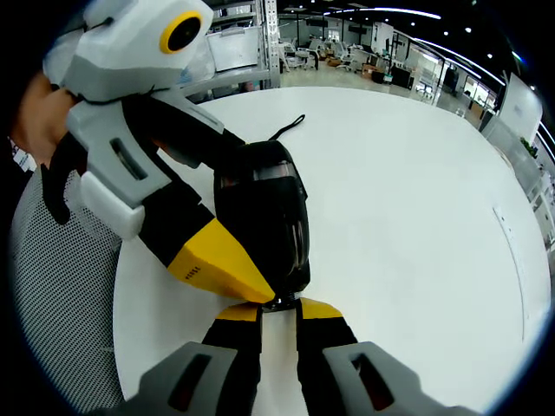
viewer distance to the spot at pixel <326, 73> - 120.9 inches
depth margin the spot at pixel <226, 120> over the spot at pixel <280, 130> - 1.7 inches
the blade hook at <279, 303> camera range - 4.4 inches
